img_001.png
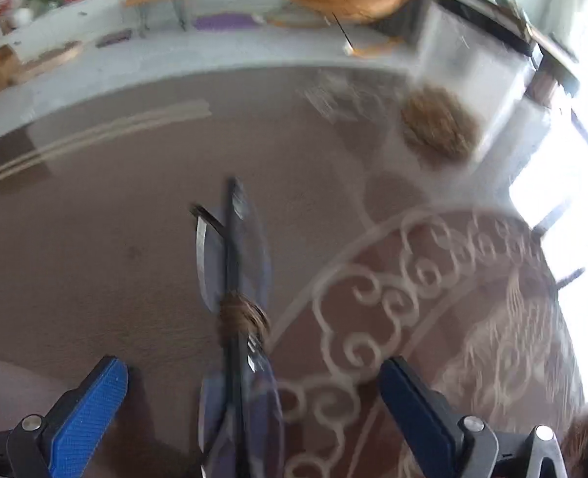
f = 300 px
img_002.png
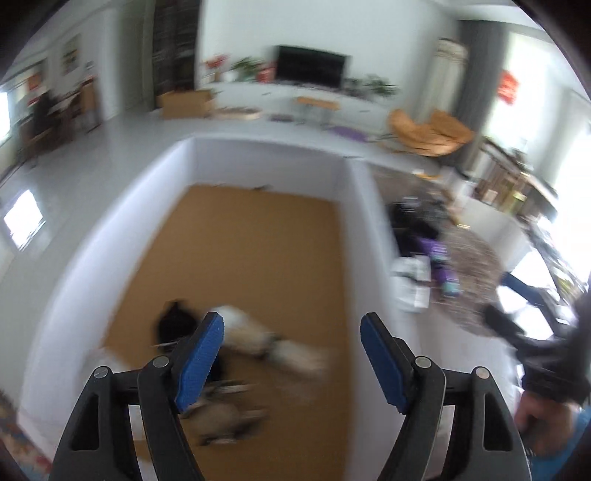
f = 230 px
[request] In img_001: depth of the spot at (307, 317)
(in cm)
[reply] ~15.0 centimeters.
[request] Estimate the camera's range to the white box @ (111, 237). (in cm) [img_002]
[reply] ~22.1 centimeters.
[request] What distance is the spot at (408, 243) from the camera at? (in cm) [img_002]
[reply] ~35.2 centimeters.
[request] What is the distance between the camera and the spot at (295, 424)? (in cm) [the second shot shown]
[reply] ~18.6 centimeters.
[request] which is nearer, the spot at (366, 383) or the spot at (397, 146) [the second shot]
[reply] The spot at (366, 383).
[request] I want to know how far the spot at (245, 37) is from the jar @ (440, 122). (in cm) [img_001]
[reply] ~193.4 centimeters.
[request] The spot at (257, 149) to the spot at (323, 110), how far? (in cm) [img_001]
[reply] ~8.8 centimeters.
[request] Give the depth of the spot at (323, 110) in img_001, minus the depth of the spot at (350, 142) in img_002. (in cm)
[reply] -193.2 centimeters.
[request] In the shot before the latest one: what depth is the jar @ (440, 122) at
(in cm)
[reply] ~21.4 centimeters.
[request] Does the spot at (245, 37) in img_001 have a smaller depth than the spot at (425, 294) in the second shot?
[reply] No.
